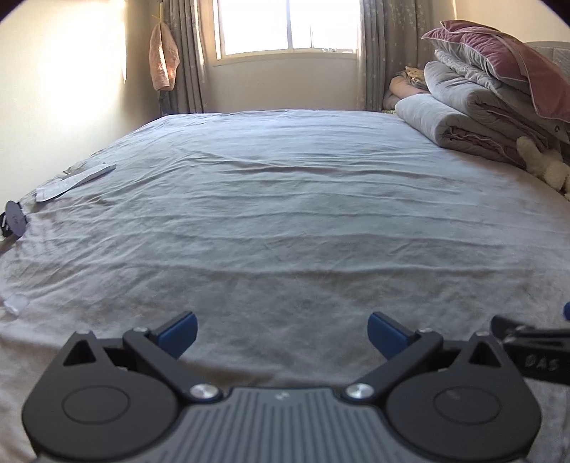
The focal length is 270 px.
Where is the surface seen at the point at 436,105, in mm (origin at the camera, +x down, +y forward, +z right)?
(-509, 715, 546)

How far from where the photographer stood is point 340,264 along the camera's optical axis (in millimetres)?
256

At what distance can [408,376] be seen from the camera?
0.065 m

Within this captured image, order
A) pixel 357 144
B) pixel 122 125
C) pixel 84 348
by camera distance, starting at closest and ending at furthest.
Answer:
pixel 84 348 → pixel 357 144 → pixel 122 125

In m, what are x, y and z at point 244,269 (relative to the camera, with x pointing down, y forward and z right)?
(0.018, 0.258, -0.036)

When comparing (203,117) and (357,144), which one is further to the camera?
(203,117)

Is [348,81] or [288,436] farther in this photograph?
[348,81]

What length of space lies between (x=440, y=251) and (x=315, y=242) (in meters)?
0.147

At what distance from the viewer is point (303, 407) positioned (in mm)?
53

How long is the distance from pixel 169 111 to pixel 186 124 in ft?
4.503

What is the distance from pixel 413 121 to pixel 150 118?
232.6 centimetres

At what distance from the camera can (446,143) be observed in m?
0.668

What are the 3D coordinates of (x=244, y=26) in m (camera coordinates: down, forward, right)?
(-2.193, 1.893, -0.359)

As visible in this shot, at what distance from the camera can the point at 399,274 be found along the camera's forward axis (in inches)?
9.40

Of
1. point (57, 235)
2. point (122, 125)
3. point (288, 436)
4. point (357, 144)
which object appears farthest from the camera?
point (122, 125)

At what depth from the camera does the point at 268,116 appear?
1196 mm

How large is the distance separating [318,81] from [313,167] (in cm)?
215.0

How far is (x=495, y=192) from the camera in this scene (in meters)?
0.411

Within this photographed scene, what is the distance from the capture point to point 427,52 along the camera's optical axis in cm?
168.4

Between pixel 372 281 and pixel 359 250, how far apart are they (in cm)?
4.8

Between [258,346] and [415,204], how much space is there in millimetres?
318

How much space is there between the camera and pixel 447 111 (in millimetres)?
642

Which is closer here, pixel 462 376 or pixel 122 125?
pixel 462 376
